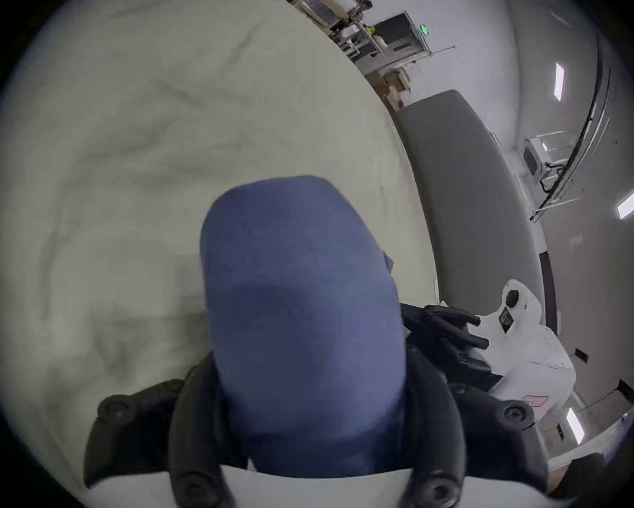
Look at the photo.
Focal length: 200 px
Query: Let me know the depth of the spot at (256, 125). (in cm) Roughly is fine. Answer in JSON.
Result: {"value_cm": 16}
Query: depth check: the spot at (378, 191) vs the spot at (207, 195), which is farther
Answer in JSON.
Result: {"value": "spot at (378, 191)"}
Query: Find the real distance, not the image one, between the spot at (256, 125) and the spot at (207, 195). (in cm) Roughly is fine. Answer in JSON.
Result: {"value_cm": 10}
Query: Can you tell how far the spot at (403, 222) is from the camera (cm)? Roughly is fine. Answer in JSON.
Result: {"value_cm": 48}
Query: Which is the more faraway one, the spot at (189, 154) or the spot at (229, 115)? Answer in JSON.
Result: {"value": "spot at (229, 115)"}
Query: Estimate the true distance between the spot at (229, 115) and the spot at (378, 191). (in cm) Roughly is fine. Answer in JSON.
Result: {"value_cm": 31}
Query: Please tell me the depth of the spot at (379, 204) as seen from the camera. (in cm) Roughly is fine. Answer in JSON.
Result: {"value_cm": 36}
